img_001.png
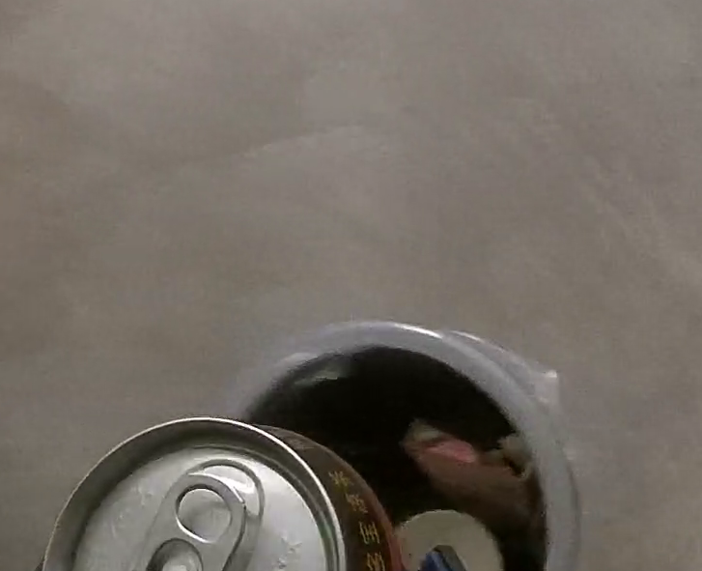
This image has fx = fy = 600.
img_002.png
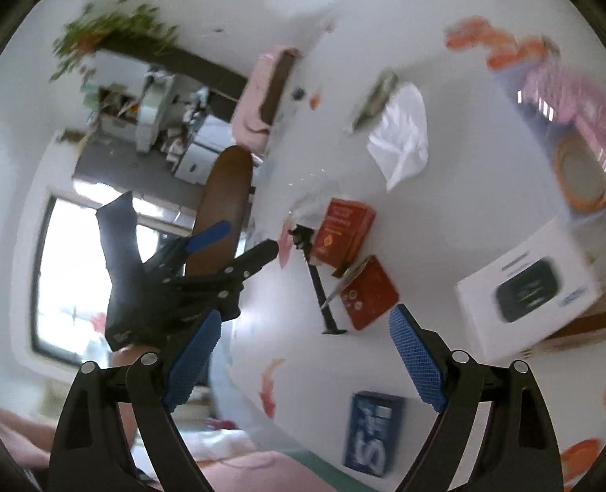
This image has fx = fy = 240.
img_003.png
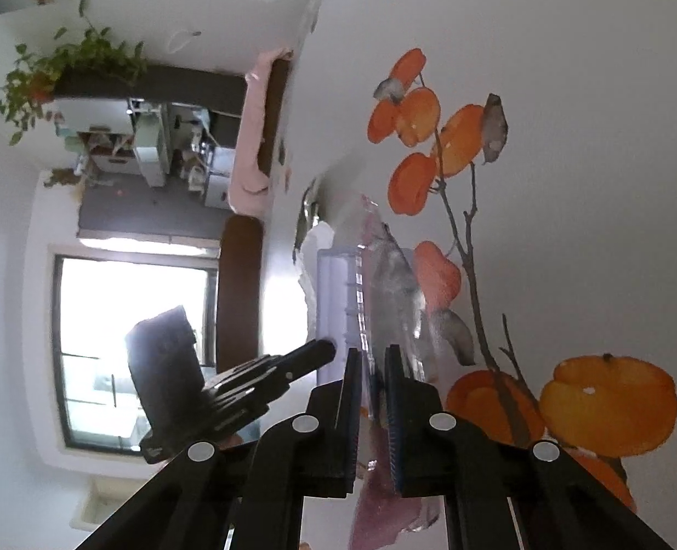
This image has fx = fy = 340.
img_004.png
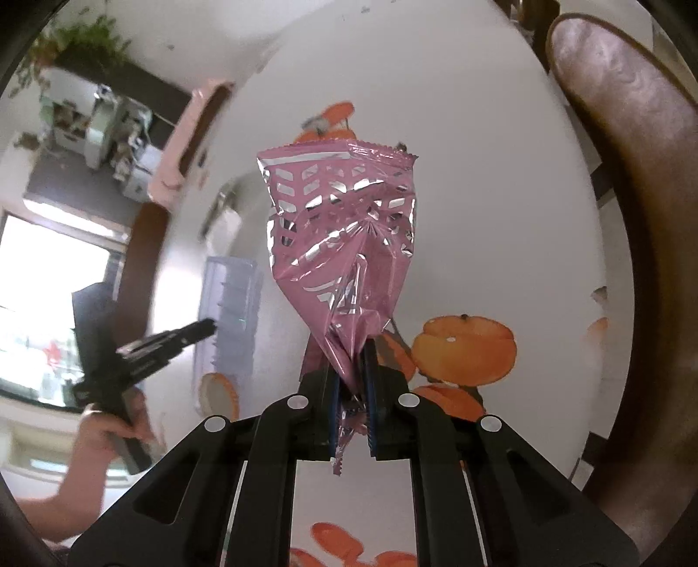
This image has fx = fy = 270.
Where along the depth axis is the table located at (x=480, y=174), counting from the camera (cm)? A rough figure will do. approximately 17 cm
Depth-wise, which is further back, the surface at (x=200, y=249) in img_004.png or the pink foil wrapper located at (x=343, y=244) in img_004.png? the surface at (x=200, y=249) in img_004.png
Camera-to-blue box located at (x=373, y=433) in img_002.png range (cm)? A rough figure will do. approximately 16 cm
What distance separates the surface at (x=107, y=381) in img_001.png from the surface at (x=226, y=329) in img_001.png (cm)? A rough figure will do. approximately 22 cm
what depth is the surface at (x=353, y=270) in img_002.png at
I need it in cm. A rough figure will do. approximately 26 cm
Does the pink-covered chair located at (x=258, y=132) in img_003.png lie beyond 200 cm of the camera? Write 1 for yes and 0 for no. 0
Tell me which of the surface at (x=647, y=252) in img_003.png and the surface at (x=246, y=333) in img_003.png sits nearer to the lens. the surface at (x=647, y=252) in img_003.png
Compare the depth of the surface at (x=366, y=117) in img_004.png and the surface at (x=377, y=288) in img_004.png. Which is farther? the surface at (x=366, y=117) in img_004.png
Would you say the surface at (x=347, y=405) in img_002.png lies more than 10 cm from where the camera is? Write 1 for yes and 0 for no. 1
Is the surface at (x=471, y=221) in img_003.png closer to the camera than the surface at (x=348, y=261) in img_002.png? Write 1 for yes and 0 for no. 1
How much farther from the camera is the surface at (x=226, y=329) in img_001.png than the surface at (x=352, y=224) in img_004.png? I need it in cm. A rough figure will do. 61 cm
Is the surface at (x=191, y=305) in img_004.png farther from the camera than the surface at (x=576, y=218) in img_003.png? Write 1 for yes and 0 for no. 1
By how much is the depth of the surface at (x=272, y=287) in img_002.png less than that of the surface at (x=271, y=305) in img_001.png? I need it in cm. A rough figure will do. 31 cm
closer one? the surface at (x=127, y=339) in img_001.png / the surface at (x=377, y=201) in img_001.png the surface at (x=377, y=201) in img_001.png
